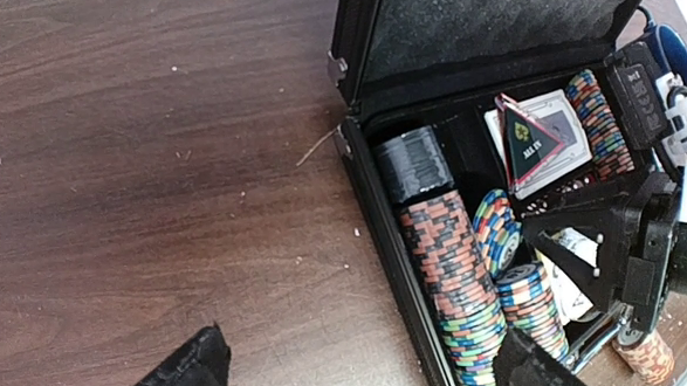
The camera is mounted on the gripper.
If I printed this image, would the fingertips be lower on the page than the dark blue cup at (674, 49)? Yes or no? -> Yes.
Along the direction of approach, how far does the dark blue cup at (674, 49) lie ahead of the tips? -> 27.1 centimetres from the fingertips.
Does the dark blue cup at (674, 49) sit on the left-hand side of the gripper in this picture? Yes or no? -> No.
